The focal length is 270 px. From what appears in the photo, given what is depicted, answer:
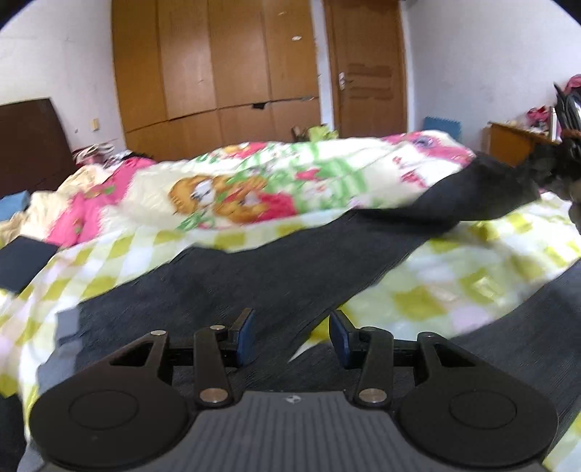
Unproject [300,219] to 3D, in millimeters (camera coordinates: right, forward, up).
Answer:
(11, 505, 57)

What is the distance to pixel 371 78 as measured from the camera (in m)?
2.489

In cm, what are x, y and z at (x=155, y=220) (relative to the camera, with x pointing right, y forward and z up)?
(-33.2, 58.7, 7.2)

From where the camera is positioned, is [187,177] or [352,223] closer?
[352,223]

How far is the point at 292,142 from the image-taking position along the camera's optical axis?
6.999ft

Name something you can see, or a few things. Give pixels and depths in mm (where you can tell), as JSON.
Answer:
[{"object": "flowered bedspread", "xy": [254, 174]}, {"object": "dark headboard", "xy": [29, 138]}, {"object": "wooden wardrobe", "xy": [218, 73], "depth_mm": 1765}]

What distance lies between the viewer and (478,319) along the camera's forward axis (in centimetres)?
25.2

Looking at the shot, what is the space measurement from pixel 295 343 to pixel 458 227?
1.215ft

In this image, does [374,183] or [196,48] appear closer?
[374,183]

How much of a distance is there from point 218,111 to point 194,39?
2.303 ft

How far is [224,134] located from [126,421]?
2260 millimetres

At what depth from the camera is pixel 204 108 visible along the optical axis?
1881 mm

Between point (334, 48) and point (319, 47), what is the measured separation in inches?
6.60

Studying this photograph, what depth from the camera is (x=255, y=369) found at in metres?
0.215

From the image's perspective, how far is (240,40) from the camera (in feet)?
5.444

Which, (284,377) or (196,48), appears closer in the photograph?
(284,377)

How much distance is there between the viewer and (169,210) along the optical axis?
0.650 m

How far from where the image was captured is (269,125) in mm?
2042
